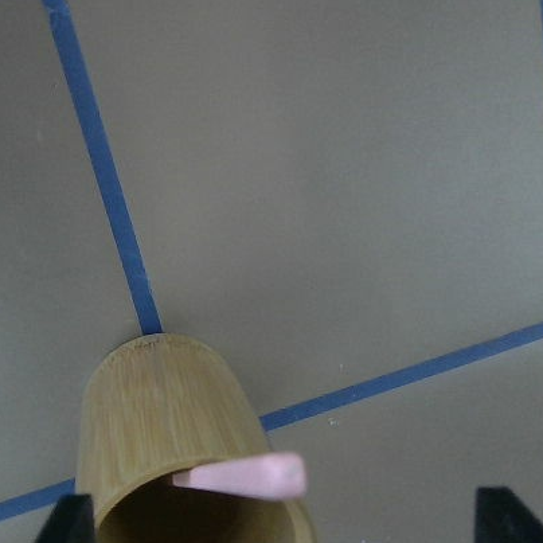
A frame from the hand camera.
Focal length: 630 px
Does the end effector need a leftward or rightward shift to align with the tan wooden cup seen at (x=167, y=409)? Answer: Left
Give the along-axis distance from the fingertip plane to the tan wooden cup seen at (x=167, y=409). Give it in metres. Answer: Around 0.071 m
